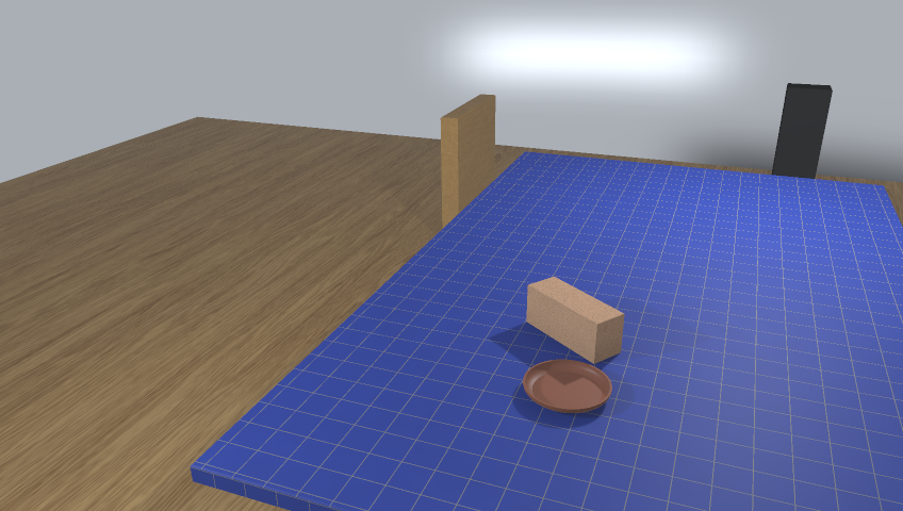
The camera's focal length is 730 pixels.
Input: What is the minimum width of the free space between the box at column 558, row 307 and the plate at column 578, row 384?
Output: Around 31 mm
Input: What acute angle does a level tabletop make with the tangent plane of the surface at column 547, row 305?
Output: Around 90 degrees
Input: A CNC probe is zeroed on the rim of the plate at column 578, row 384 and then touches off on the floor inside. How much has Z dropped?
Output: Around 14 mm
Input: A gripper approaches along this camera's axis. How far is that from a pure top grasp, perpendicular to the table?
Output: Around 66 degrees
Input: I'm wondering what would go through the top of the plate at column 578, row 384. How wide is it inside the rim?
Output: Around 129 mm
